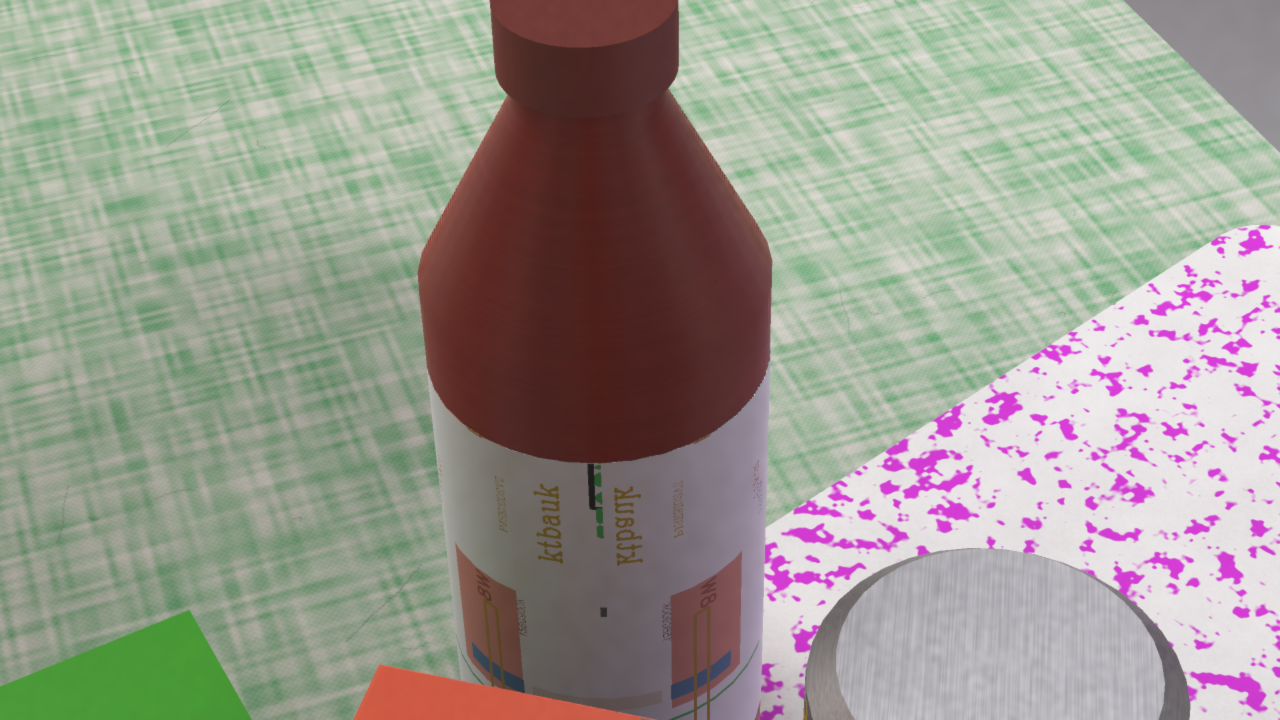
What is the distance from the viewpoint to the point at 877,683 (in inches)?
11.82

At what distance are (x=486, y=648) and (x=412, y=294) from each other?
0.178 metres

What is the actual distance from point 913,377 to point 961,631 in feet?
0.806

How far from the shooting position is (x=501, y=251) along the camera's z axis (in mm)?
359

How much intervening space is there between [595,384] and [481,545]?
0.053 meters

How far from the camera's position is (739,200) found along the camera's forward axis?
0.379 m

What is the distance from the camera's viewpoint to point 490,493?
385 mm

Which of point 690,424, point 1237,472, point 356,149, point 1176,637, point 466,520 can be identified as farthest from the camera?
point 356,149

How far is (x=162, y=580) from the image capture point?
1.645 feet

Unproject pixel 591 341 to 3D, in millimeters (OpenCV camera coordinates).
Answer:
(-8, -3, 358)

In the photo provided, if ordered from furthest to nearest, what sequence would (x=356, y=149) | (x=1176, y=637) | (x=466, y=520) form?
(x=356, y=149) > (x=1176, y=637) > (x=466, y=520)

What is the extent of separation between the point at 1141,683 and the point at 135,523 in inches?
11.26

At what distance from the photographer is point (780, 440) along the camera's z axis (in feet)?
1.748

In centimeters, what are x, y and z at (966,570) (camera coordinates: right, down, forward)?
(4.7, 3.0, 31.6)

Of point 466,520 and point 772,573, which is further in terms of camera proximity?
point 772,573

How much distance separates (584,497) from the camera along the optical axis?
377mm

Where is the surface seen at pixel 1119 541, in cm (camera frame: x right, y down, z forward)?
(11.1, 4.2, 50.5)

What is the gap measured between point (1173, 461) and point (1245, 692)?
0.072 meters

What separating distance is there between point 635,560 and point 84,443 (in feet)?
0.661

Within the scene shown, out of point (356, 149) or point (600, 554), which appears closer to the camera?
point (600, 554)

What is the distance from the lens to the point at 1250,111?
208.9 cm

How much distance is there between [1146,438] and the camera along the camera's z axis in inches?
20.88

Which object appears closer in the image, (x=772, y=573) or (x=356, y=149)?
(x=772, y=573)
